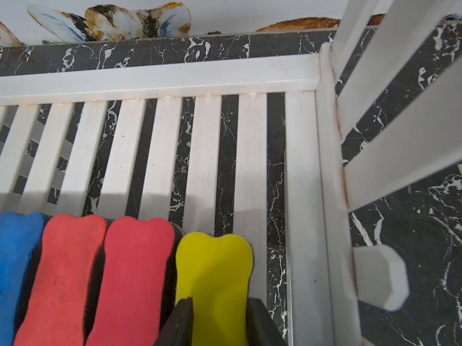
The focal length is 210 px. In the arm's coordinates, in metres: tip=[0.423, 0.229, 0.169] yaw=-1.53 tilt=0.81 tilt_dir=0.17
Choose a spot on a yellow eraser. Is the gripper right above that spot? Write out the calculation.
Yellow eraser: pixel (214, 265)
Going straight down, the gripper lands at: (222, 309)
Gap right in the picture ≈ -0.003 m
Gap up in the picture ≈ 0.017 m
Picture right, in the arm's axes = (cos(yaw), sin(yaw)) = (cos(-1.53), sin(-1.53)) = (0.041, -0.999)
Picture up, in the arm's axes = (-sin(yaw), cos(yaw)) = (0.999, 0.041)
Move = gap right × picture right + gap up × picture up = -0.003 × (0.041, -0.999) + 0.017 × (0.999, 0.041) = (0.017, 0.004) m
Goal = tip + move = (0.423, 0.229) + (0.017, 0.004) = (0.440, 0.233) m
Length of the move = √(0.017² + 0.004²) = 0.017 m
Lined up (within 0.02 m)? 0.017 < 0.02, so yes
